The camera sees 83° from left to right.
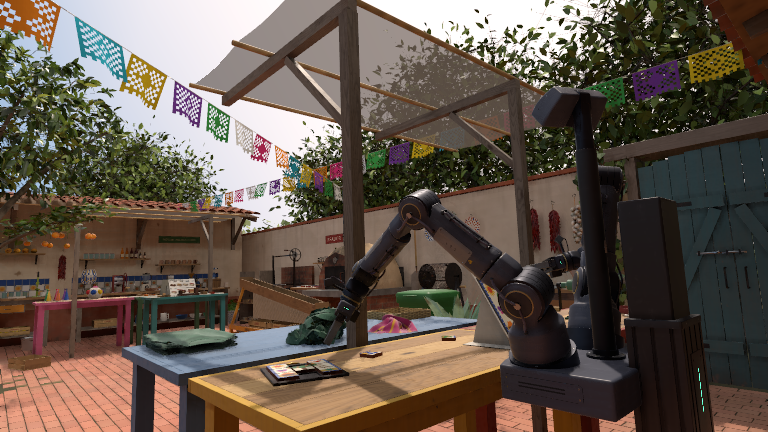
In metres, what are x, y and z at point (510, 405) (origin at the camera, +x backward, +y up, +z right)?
(-3.461, -1.510, 1.008)

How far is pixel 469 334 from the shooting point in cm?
183.2

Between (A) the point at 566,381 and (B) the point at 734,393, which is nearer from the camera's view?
(A) the point at 566,381

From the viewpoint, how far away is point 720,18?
259.8cm

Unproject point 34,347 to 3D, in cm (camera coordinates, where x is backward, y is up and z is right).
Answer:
(-660.9, -200.0, -531.6)

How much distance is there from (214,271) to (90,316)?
260.2 centimetres

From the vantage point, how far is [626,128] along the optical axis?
6.046 meters

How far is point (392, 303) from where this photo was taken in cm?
625.6

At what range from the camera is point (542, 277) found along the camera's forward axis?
1024 millimetres

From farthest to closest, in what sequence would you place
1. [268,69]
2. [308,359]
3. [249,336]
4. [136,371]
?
[268,69]
[249,336]
[136,371]
[308,359]

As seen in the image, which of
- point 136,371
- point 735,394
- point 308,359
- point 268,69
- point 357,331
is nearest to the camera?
point 308,359

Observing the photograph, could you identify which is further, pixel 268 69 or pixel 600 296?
pixel 268 69

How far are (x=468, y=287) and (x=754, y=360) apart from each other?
9.580 ft

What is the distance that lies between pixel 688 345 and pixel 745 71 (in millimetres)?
5313

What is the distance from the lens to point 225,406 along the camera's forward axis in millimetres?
1023

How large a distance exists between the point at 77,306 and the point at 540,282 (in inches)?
299.23

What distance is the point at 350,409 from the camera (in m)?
0.891

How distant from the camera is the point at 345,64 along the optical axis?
1.789 m

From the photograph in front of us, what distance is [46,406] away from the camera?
391.2 centimetres

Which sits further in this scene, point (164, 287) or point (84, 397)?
point (164, 287)

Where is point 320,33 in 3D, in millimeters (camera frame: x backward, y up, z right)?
(-1994, 838, -291)

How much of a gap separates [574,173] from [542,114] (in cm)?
396.2

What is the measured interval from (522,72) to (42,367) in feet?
29.221
